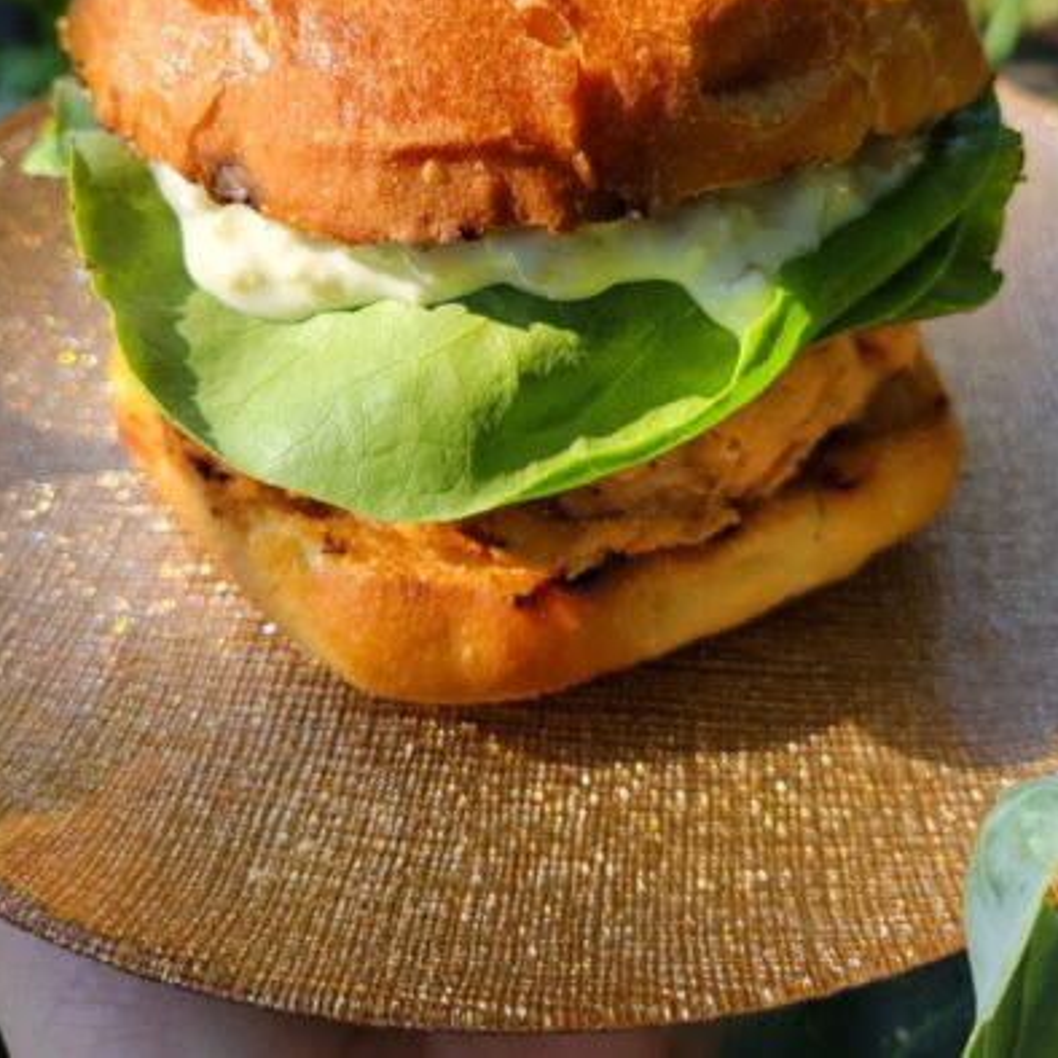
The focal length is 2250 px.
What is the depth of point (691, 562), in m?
0.28
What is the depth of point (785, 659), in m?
0.29
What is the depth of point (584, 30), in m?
0.25
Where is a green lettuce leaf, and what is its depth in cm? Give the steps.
Position in the image: (506, 347)
Opposite edges: (143, 379), (997, 283)
Size in pixels = √((997 − 143)² + (379 − 283)²) = 859 px
True size ≈ 10.0 cm
Distance = focal length × true size ÷ size in pixels = 2250 × 10.0 ÷ 859 = 26.2 cm
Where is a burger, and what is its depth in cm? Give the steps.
Position in the image: (530, 224)
Opposite edges: (63, 95), (989, 296)
Size in pixels = √((989 − 63)² + (296 − 95)²) = 948 px
True size ≈ 11.1 cm
Distance = focal length × true size ÷ size in pixels = 2250 × 11.1 ÷ 948 = 26.3 cm
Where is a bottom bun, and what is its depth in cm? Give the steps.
Position in the image: (533, 613)
Opposite edges: (243, 581), (943, 500)
Size in pixels = √((943 − 243)² + (581 − 500)²) = 705 px
True size ≈ 8.6 cm
Distance = focal length × true size ÷ size in pixels = 2250 × 8.6 ÷ 705 = 27.4 cm
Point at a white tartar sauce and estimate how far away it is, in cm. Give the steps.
Position in the image: (533, 256)
Opposite edges: (189, 272), (919, 159)
Size in pixels = √((919 − 189)² + (272 − 159)²) = 739 px
True size ≈ 8.6 cm
Distance = focal length × true size ÷ size in pixels = 2250 × 8.6 ÷ 739 = 26.2 cm
